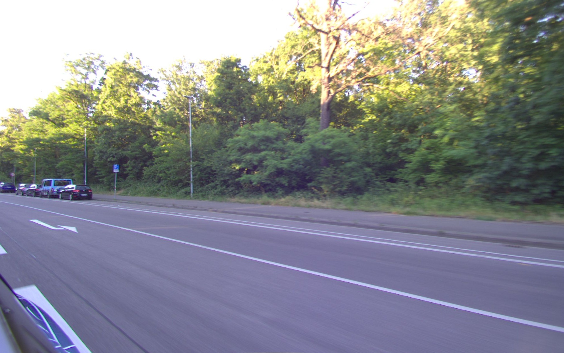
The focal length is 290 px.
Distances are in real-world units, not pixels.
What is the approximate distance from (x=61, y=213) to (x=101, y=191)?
25.0m

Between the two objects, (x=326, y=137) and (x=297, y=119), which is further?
(x=297, y=119)

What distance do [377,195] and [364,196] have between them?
88 cm

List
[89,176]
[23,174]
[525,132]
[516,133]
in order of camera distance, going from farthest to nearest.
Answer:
[23,174] → [89,176] → [516,133] → [525,132]

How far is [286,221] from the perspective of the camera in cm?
1314

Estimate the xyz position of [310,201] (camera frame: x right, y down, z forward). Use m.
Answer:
(2.02, 1.51, 17.75)

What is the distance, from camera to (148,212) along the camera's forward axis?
1624cm

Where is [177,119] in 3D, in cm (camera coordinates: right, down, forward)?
(-1029, -559, 3008)

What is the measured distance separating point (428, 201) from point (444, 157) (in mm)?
3518

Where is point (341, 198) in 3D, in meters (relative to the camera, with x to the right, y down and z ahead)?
(3.75, 1.30, 17.26)

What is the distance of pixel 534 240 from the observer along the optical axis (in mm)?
7972

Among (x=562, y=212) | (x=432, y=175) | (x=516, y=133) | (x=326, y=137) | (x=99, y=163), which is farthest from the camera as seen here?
(x=99, y=163)

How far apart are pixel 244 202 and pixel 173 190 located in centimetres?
1162

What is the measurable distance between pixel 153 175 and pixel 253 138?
1527cm

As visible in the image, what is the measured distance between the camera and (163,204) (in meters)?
21.9

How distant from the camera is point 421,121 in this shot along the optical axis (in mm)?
20454

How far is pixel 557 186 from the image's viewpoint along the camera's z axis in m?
11.6

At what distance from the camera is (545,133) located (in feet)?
38.8

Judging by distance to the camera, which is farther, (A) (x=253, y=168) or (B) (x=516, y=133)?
(A) (x=253, y=168)

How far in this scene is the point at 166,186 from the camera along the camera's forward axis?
29.6m

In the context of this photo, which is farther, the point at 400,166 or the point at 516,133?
the point at 400,166

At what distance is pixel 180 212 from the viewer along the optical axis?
1670cm

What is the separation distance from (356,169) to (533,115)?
8605mm
